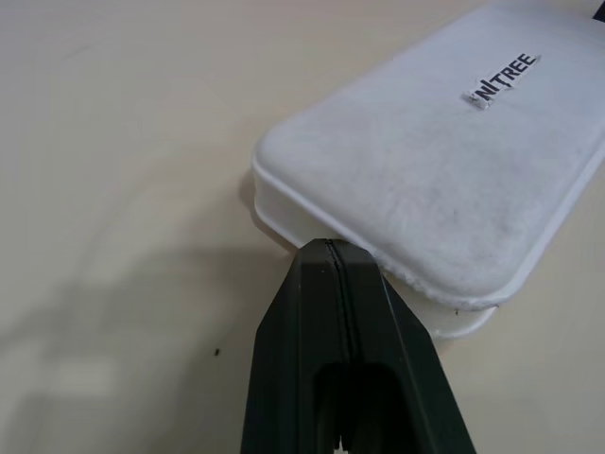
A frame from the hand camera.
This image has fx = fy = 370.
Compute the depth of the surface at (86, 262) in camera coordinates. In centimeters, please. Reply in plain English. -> 12.1 centimetres from the camera.
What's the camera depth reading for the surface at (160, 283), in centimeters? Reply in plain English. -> Somewhere near 11.7 centimetres.
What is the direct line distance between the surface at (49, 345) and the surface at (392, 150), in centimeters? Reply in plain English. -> About 11.4 centimetres.
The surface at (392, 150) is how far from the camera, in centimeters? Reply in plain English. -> Estimated at 10.8 centimetres.
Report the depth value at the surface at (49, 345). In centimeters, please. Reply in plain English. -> 10.6 centimetres.
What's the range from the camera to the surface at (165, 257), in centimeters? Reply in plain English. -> About 12.2 centimetres.
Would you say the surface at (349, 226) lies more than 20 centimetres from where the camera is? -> No
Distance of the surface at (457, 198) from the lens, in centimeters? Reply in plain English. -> 9.5 centimetres from the camera.
